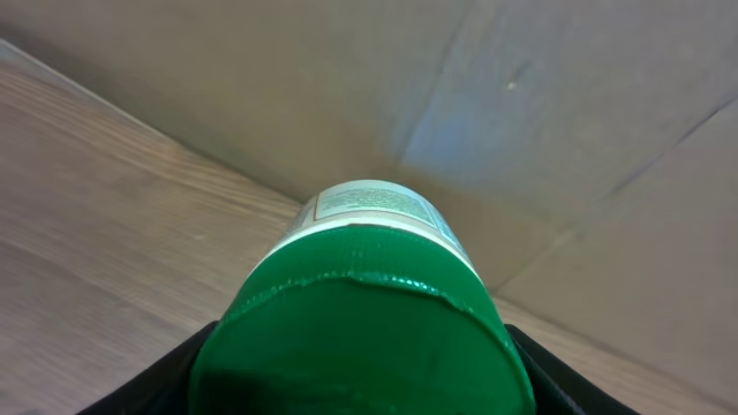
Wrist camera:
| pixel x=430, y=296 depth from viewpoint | 6.5 cm |
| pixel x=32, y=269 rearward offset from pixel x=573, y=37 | 12.4 cm |
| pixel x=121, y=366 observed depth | 29.5 cm |
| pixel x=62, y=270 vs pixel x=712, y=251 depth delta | 6.9 cm |
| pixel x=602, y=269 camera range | 31.3 cm |
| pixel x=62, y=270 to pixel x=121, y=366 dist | 10.7 cm |
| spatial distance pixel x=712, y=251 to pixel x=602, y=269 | 7.2 cm |
